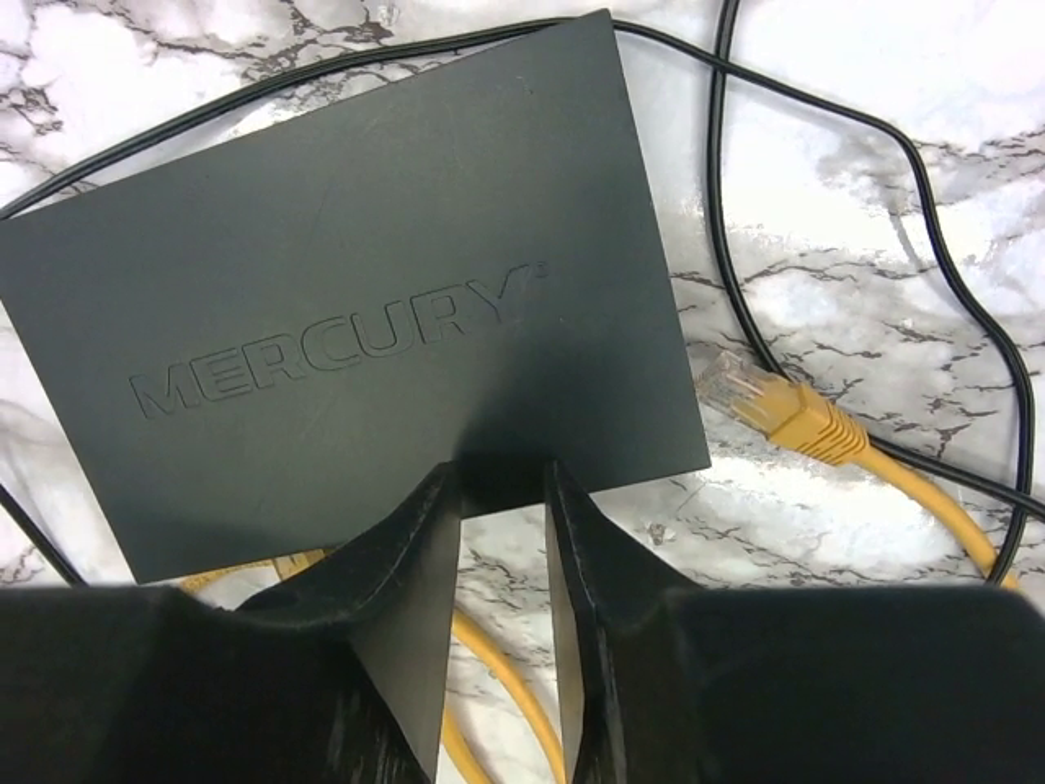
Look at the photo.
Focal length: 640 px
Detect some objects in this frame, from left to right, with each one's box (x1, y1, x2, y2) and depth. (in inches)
black cable: [0, 483, 87, 585], 8.1 in
yellow ethernet cable: [180, 550, 567, 784], 7.6 in
yellow ethernet cable: [696, 351, 996, 575], 5.6 in

